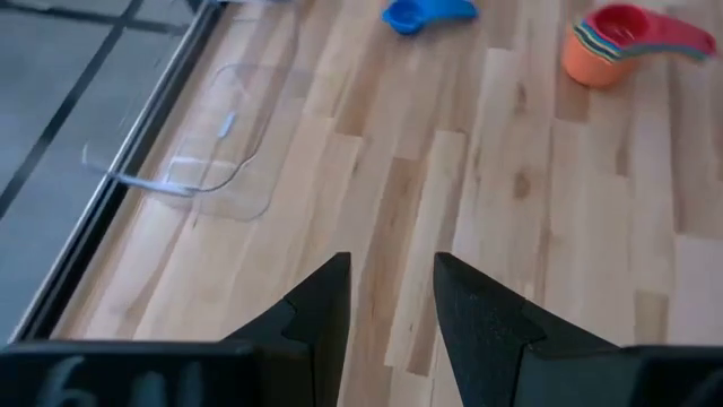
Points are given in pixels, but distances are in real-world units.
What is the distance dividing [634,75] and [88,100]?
2.238 metres

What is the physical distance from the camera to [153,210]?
45.1 cm

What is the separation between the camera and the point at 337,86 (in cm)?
49.9

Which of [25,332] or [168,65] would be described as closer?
[25,332]

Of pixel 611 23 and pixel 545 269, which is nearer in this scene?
pixel 545 269

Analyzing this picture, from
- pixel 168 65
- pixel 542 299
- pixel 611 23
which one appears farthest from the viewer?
pixel 168 65

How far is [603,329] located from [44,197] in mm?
2114

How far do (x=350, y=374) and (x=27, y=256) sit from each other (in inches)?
71.83

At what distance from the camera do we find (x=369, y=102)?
0.484m

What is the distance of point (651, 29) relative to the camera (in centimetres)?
39.6

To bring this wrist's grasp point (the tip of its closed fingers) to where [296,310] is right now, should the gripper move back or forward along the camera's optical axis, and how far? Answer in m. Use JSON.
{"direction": "back", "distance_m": 0.041}

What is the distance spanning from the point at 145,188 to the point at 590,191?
53.0 cm

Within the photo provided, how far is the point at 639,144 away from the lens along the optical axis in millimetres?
424

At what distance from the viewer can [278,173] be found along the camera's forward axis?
455 millimetres

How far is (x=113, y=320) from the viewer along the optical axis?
402 millimetres

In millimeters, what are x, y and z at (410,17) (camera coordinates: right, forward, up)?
(66, 515, 267)

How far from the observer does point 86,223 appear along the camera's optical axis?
43.3cm

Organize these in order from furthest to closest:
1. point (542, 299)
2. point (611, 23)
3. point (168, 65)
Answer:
point (168, 65)
point (611, 23)
point (542, 299)

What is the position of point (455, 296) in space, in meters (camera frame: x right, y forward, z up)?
(0.022, 0.087, -0.022)

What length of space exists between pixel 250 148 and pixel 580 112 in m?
0.417

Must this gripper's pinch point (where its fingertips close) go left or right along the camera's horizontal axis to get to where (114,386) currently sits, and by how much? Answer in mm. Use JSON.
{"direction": "left", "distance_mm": 35}

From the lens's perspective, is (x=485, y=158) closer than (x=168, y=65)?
Yes

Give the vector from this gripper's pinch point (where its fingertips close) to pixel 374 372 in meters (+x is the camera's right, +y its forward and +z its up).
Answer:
(0.000, 0.248, -0.144)

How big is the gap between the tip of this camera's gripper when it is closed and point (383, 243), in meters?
0.299

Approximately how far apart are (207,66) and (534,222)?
19.39 inches

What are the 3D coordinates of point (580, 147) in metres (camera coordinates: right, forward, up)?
(0.256, 0.430, 0.070)

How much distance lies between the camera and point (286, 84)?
508mm
